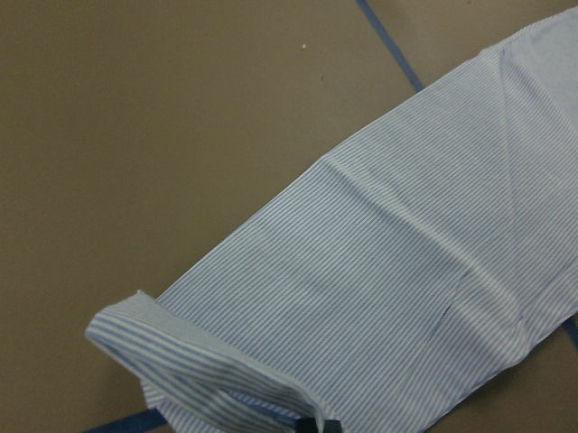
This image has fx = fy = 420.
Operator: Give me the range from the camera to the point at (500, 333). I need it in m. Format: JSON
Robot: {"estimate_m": 0.278}
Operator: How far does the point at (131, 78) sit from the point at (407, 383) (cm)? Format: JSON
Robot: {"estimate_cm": 29.8}
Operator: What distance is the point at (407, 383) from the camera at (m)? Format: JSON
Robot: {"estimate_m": 0.265}
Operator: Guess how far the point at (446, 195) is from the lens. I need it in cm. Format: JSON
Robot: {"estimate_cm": 31.9}
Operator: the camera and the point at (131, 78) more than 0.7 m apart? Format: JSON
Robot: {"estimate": false}
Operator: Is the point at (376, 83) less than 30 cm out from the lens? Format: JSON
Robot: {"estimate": false}
